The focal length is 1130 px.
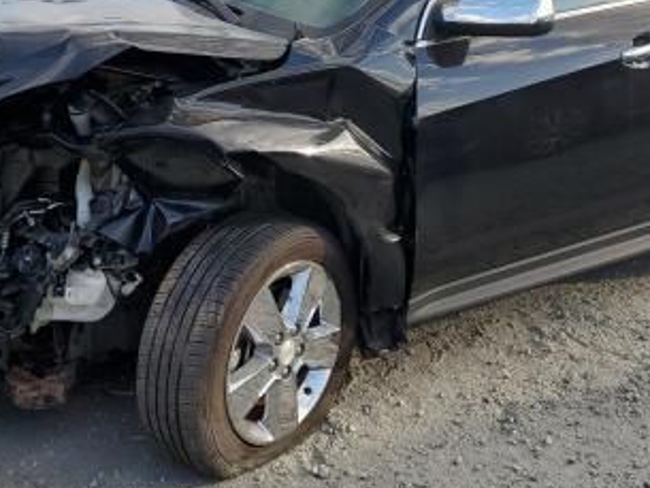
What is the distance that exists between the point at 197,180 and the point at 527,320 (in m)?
1.75

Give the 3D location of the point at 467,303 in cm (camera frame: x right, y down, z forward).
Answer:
(48, 20, 378)

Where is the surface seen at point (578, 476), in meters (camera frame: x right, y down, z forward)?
(0.76, 0.70, 3.45)

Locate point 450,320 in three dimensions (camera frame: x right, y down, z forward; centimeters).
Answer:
(49, 29, 440)

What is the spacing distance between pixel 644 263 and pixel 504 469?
1874mm

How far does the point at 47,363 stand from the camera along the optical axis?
3.34m

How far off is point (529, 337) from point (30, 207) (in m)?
1.98

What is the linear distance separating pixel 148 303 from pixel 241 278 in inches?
14.4

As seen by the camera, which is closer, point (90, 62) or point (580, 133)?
point (90, 62)

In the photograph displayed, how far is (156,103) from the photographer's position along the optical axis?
125 inches

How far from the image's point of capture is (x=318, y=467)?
11.4ft

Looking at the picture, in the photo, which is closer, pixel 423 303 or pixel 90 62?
pixel 90 62

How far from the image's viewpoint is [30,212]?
126 inches

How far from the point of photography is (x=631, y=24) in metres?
3.86

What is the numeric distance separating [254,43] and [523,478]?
1519mm

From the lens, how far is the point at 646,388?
3956mm

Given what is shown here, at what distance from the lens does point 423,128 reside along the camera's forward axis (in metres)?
3.45

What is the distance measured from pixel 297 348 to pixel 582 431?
1000 millimetres

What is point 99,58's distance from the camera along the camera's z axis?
9.97 feet

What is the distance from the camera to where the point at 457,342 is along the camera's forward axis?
4.24m

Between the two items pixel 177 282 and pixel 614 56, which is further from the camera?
pixel 614 56
